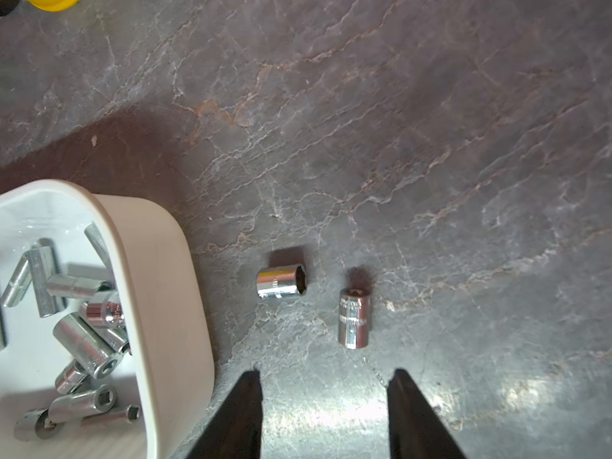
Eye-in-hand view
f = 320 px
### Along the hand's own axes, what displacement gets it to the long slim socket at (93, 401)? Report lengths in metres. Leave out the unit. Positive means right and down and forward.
[-0.156, 0.122, 0.079]

